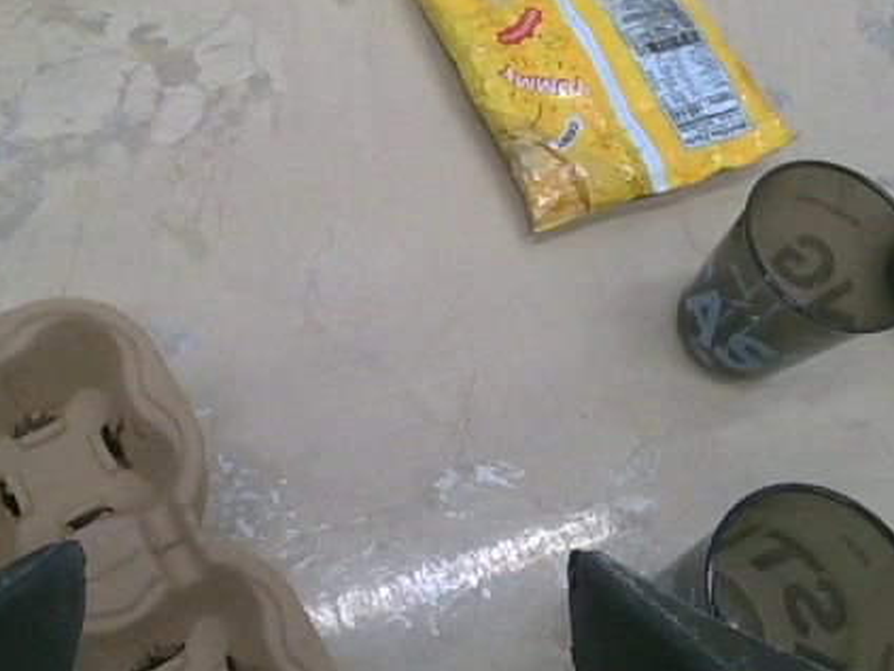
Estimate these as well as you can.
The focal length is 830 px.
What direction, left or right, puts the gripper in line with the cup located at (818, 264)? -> right
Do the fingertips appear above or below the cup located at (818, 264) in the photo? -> below
